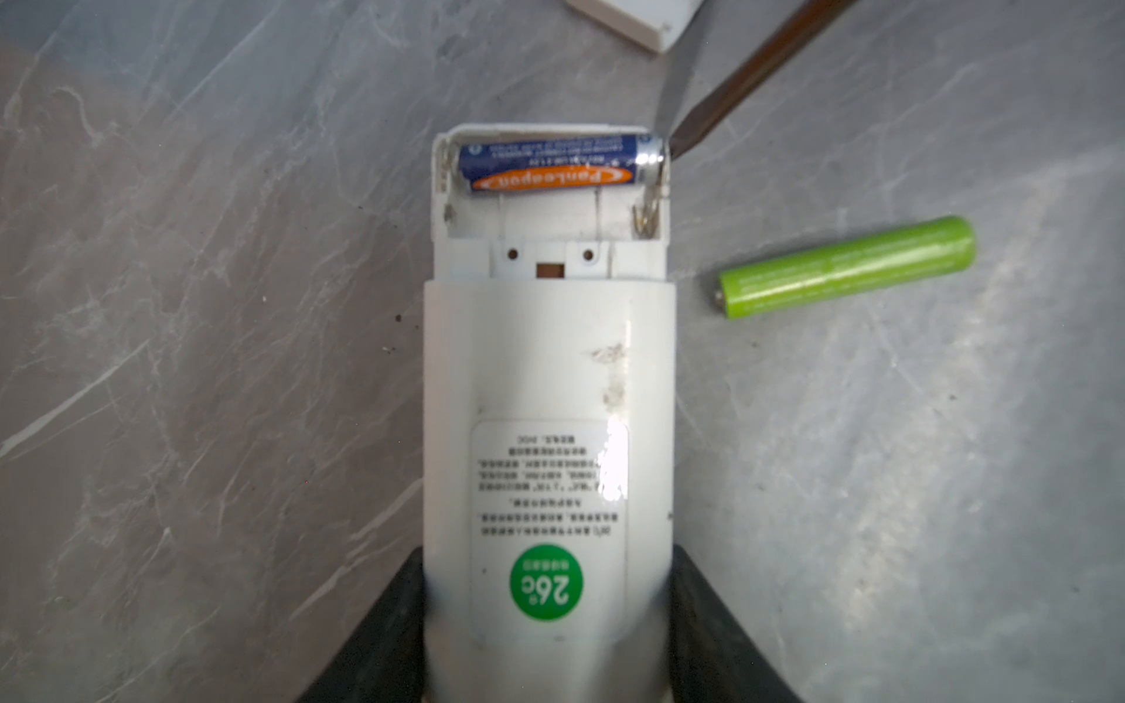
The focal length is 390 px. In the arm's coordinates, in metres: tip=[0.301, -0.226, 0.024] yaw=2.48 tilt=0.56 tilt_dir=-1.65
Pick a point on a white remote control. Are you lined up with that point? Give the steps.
White remote control: at (548, 396)
Where the gripper would land: (545, 572)
Offset right in the picture ≈ 0.004 m
Offset up in the picture ≈ 0.041 m
Picture right, in the arm's axes = (cos(yaw), sin(yaw)) = (cos(2.48), sin(2.48)) = (-0.789, 0.614)
Picture up, in the arm's axes = (-sin(yaw), cos(yaw)) = (-0.614, -0.789)
Move = offset right * picture right + offset up * picture up = 0.004 * (-0.789, 0.614) + 0.041 * (-0.614, -0.789) = (-0.028, -0.030) m
New position = tip + move = (0.301, -0.226) + (-0.028, -0.030) = (0.273, -0.256) m
Length of the move = sqrt((-0.028)^2 + (-0.030)^2) = 0.041 m
Lined up (within 0.02 m)? 0.041 >= 0.02, so no
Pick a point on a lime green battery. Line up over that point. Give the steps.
Lime green battery: at (845, 265)
Where the gripper would land: (545, 572)
Offset right in the picture ≈ 0.062 m
Offset up in the picture ≈ 0.066 m
Picture right, in the arm's axes = (cos(yaw), sin(yaw)) = (cos(2.48), sin(2.48)) = (-0.789, 0.614)
Picture up, in the arm's axes = (-sin(yaw), cos(yaw)) = (-0.614, -0.789)
Move = offset right * picture right + offset up * picture up = 0.062 * (-0.789, 0.614) + 0.066 * (-0.614, -0.789) = (-0.089, -0.014) m
New position = tip + move = (0.301, -0.226) + (-0.089, -0.014) = (0.212, -0.240) m
Length of the move = sqrt((-0.089)^2 + (-0.014)^2) = 0.090 m
Lined up before moving (within 0.02 m)? 0.090 >= 0.02, so no
